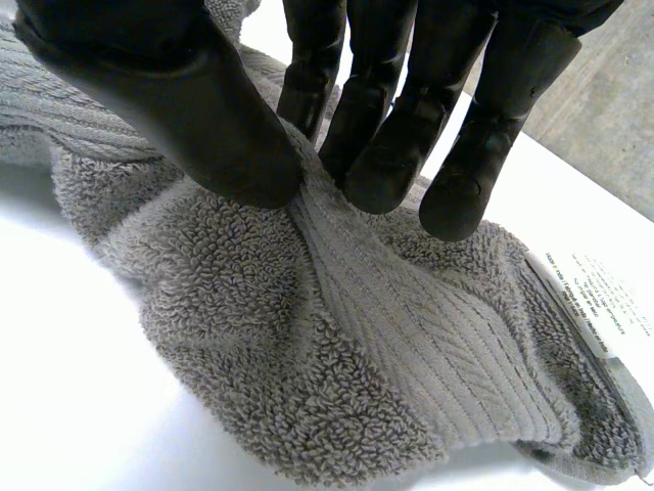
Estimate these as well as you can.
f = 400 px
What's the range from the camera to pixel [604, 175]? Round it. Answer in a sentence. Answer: Pixel [604, 175] is at a depth of 0.59 m.
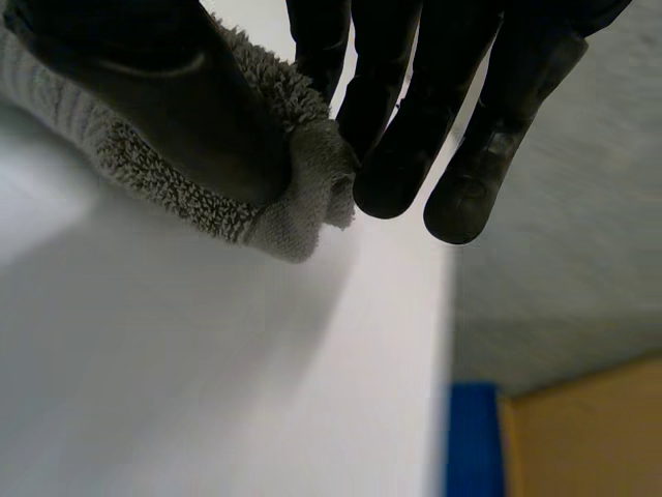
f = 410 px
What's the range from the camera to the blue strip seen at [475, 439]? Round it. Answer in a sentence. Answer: The blue strip seen at [475, 439] is at a depth of 0.83 m.
